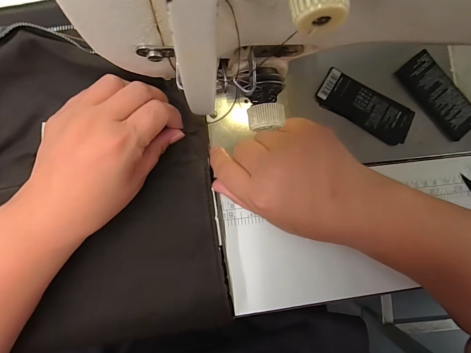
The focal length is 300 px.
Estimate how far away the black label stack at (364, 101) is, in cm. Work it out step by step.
Edges: (320, 85), (407, 133)
True size ≈ 9.8 cm
Size in pixels = √((407 - 320)² + (133 - 85)²) = 99 px
Depth = focal length · true size / size in pixels = 300 · 9.8 / 99 = 29.7 cm
